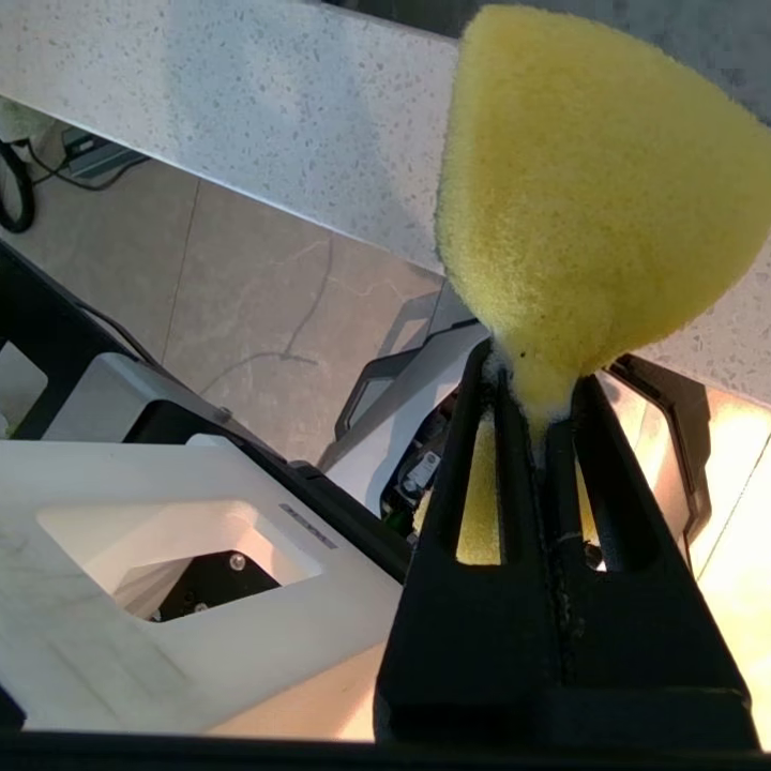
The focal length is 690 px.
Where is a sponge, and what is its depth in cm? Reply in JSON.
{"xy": [598, 182], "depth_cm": 10.4}
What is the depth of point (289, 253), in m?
1.460
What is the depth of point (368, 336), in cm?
140.9
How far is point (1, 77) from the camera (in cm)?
43.9
